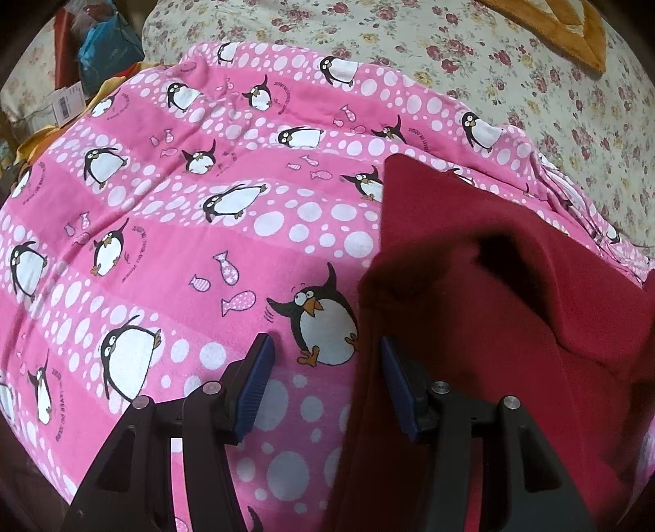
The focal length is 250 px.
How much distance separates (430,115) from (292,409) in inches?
12.43

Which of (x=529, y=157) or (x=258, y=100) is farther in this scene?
(x=258, y=100)

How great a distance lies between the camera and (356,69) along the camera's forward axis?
23.4 centimetres

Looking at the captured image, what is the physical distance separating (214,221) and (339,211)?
93mm

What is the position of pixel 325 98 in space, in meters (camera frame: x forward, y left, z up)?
(0.263, 0.002, 0.223)

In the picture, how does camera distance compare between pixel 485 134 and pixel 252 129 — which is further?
pixel 252 129

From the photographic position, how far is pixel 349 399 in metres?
0.106

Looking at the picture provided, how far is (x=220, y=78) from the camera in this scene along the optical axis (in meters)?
0.267

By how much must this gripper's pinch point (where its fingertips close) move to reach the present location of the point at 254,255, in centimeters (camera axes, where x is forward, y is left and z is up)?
(2.2, 4.6, 4.7)

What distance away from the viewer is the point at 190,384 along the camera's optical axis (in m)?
0.101

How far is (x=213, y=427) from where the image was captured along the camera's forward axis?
58 mm

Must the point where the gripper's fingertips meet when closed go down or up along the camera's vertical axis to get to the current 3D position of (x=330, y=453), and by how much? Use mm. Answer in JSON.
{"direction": "down", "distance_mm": 44}

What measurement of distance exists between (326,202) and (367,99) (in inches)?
7.07

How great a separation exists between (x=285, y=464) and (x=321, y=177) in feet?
0.691

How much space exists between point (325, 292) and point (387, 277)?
3.6cm

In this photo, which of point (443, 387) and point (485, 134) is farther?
point (485, 134)

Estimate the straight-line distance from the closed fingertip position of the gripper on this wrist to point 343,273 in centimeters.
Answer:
4.2

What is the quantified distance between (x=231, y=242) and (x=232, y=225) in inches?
0.61

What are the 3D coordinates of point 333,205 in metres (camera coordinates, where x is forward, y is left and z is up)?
(0.190, -0.004, 0.053)

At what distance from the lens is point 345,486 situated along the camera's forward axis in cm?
8.0

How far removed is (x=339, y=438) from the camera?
0.095 metres

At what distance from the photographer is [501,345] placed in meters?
0.119

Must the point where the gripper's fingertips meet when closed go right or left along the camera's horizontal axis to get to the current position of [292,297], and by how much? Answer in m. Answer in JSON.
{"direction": "left", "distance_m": 0.019}

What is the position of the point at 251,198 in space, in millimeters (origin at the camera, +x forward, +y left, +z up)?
(184, 59, 59)

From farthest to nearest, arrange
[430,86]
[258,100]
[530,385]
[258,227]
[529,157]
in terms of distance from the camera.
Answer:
1. [258,100]
2. [430,86]
3. [529,157]
4. [258,227]
5. [530,385]

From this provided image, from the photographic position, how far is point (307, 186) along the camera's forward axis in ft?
0.659

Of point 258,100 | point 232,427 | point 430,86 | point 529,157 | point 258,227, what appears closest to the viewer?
point 232,427
